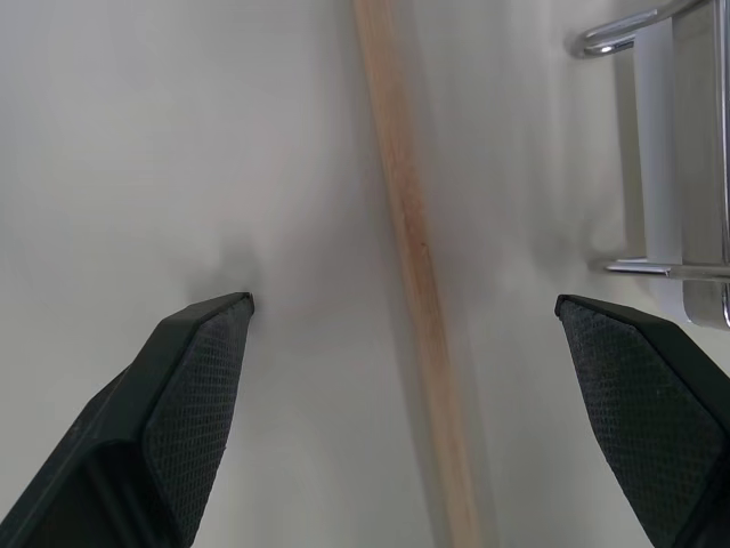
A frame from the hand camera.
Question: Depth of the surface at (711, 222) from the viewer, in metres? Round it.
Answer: Roughly 0.09 metres

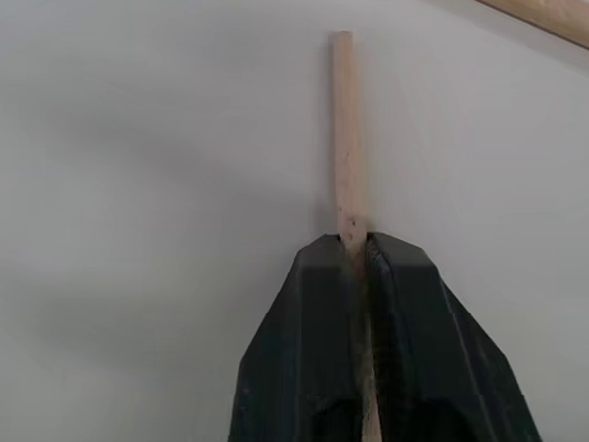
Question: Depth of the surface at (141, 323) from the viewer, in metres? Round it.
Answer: Roughly 0.09 metres

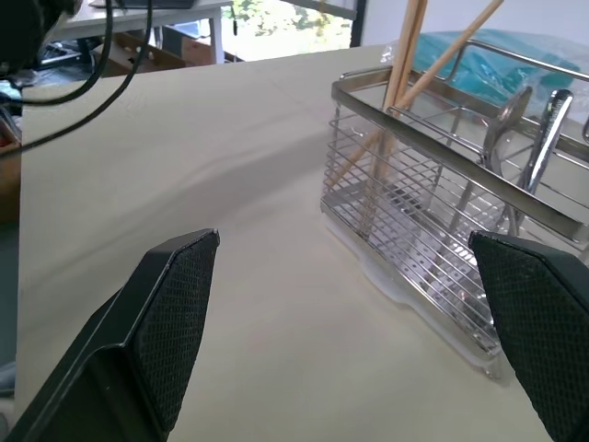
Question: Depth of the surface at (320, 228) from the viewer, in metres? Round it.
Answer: Roughly 0.36 metres

